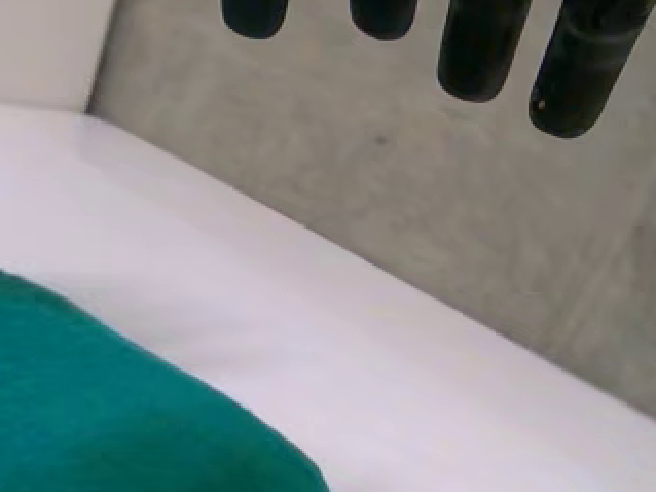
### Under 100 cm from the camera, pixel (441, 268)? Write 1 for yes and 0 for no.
1

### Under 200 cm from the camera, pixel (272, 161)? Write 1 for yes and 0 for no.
1

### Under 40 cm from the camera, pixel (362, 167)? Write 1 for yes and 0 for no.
0

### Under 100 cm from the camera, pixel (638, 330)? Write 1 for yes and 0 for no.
1

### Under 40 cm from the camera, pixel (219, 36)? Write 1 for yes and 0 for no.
0

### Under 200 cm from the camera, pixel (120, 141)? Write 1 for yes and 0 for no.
1

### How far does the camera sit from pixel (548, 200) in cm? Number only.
65

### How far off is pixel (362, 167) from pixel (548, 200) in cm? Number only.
16

